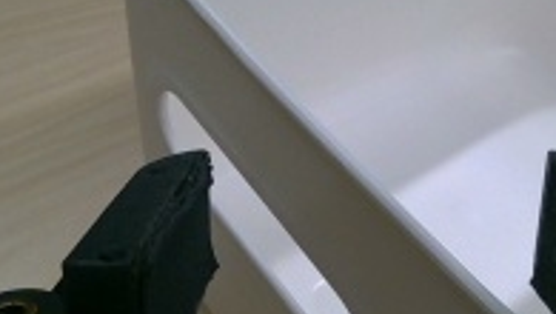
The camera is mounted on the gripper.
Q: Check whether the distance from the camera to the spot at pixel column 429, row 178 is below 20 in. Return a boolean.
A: true
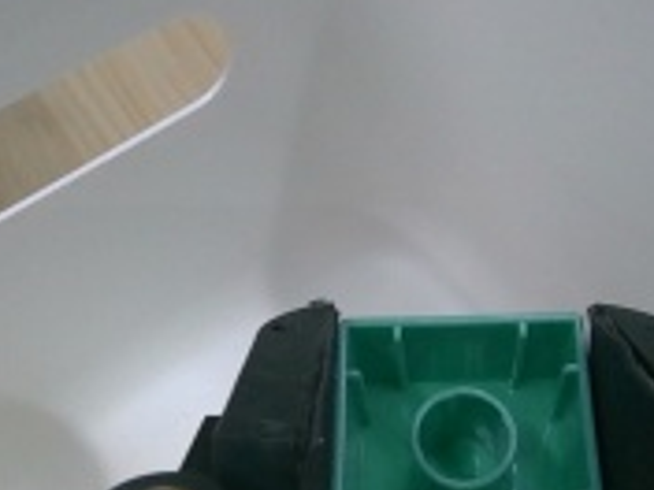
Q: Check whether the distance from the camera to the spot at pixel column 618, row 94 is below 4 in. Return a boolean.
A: false
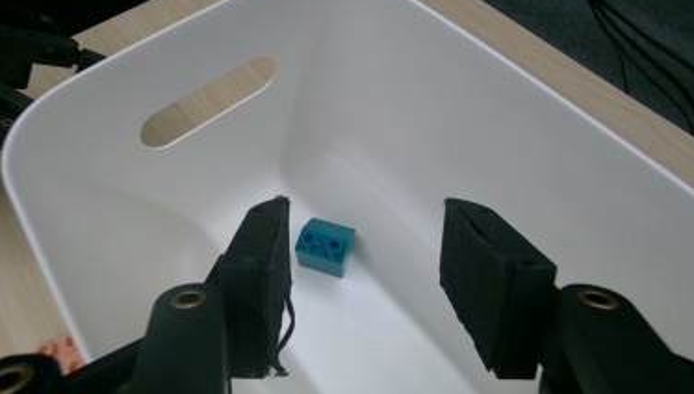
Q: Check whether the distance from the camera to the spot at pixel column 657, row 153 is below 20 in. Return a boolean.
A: true
